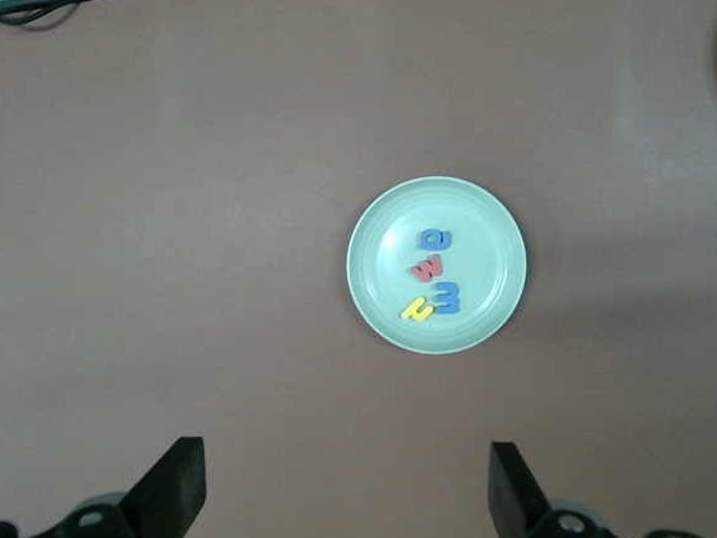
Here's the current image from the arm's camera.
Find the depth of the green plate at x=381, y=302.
0.568 meters
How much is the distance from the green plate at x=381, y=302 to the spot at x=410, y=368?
0.089 meters
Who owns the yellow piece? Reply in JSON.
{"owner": null, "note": "can't tell from the photo"}
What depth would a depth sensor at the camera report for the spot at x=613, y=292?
0.539 meters
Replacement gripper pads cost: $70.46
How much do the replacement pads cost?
The replacement gripper pads cost $70.46.
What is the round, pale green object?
It is a plate.
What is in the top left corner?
It is part of a dark cable or cord.
